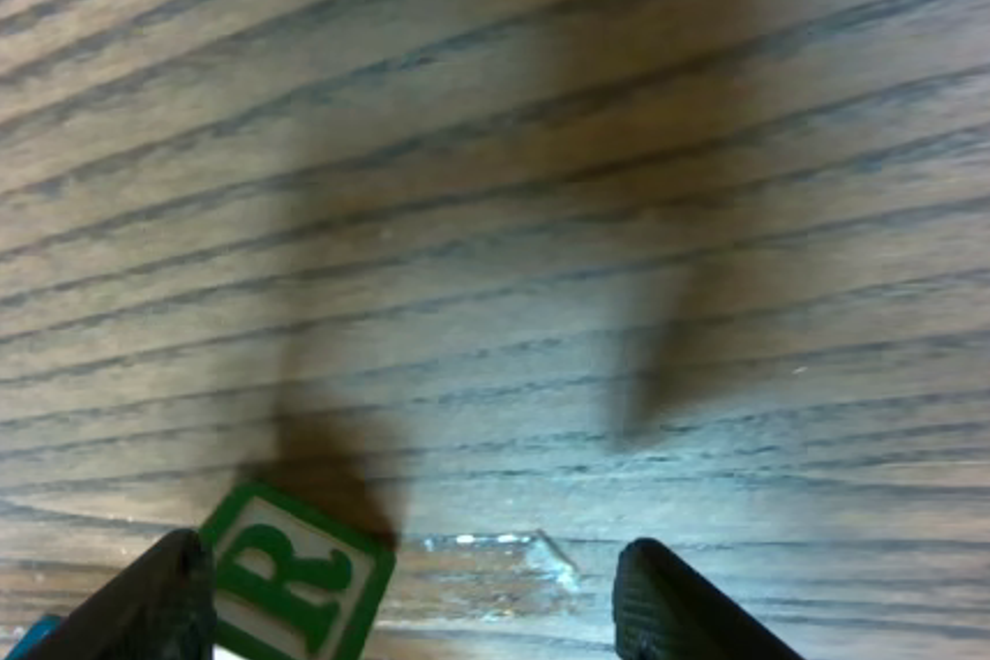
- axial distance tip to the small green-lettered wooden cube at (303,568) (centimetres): 1.5
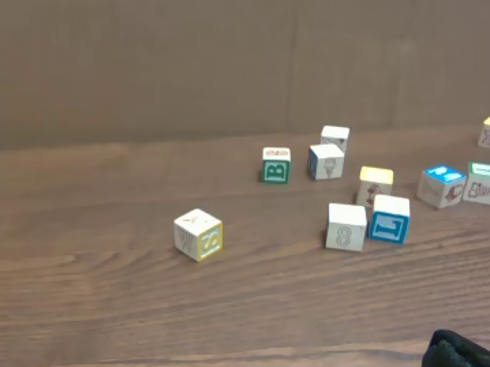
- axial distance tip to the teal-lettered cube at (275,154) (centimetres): 38.9
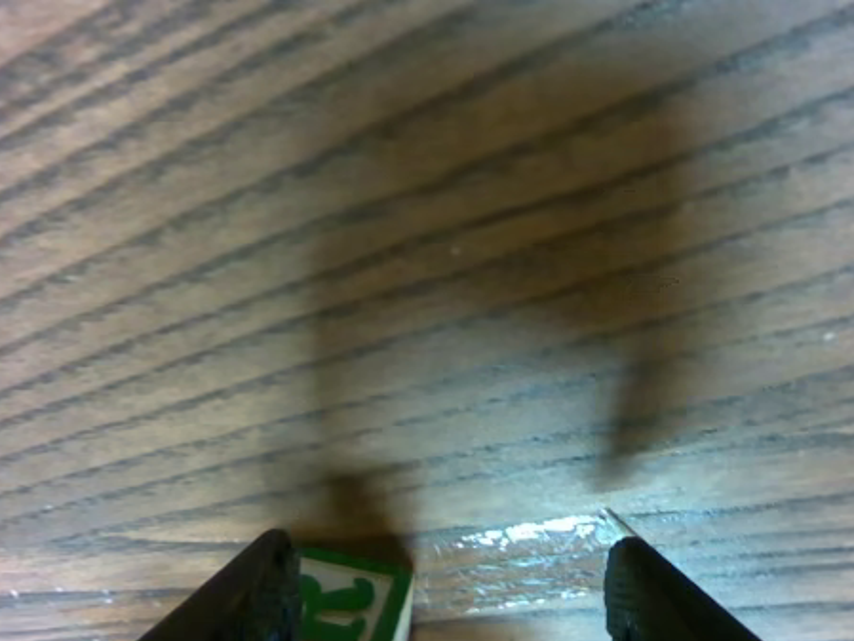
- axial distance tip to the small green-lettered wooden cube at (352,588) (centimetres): 1.3
